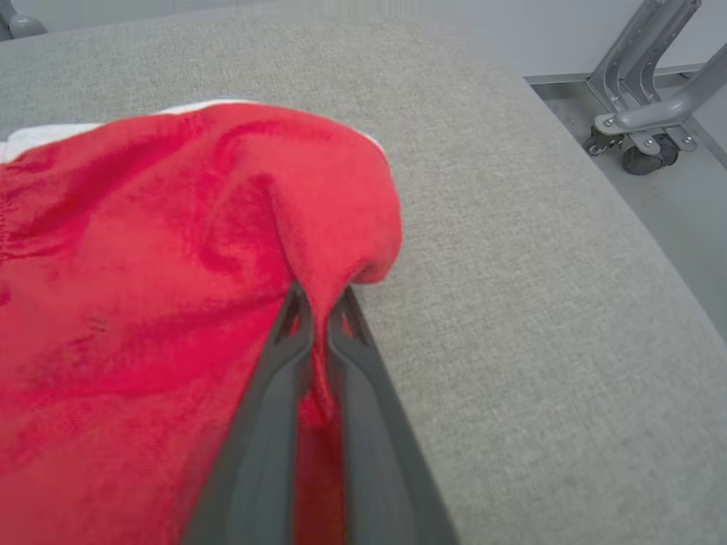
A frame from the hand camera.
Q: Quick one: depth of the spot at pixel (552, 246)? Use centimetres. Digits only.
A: 17.2
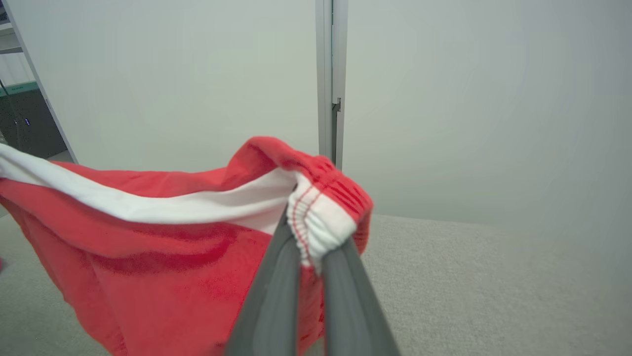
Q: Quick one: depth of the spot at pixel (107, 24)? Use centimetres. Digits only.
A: 62.9
